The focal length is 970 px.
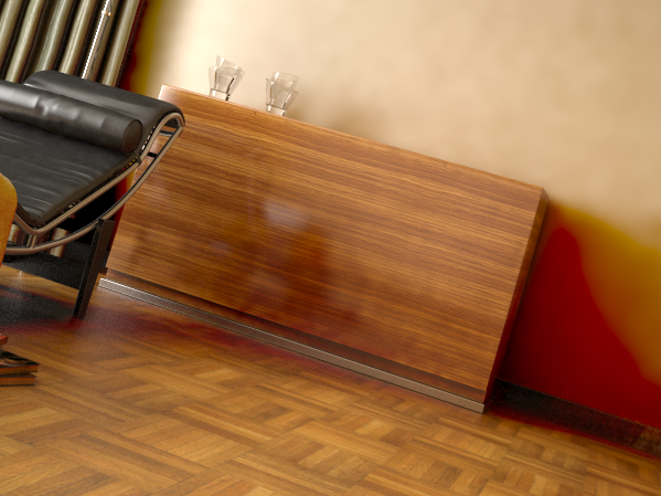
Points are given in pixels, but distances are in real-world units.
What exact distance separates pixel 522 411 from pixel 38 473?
2651 mm

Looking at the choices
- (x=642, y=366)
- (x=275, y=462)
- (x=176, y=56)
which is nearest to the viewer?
(x=275, y=462)

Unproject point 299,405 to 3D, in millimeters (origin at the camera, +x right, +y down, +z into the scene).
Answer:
(-89, 469, 2995)

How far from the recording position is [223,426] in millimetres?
2507

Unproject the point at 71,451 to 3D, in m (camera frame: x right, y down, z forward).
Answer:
(-0.50, 0.39, 2.00)

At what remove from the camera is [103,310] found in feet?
12.0

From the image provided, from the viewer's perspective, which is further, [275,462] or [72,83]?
[72,83]

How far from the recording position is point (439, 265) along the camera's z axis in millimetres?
3825

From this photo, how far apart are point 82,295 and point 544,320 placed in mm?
1903

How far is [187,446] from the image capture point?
7.37 ft

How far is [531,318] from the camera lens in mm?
4152

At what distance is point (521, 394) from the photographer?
13.6ft

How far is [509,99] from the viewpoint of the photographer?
421 cm

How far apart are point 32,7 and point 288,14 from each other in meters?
1.12

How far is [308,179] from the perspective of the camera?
3.99 metres

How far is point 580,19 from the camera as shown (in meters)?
4.13

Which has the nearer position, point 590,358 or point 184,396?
point 184,396

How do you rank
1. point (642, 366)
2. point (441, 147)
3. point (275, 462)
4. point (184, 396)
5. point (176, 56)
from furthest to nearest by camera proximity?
point (176, 56)
point (441, 147)
point (642, 366)
point (184, 396)
point (275, 462)

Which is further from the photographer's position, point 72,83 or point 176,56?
point 176,56

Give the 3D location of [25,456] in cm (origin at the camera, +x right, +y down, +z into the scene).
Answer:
(-56, 38, 190)

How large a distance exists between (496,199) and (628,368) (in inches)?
37.3

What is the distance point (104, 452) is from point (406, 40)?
2779 millimetres

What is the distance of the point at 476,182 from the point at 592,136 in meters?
0.67
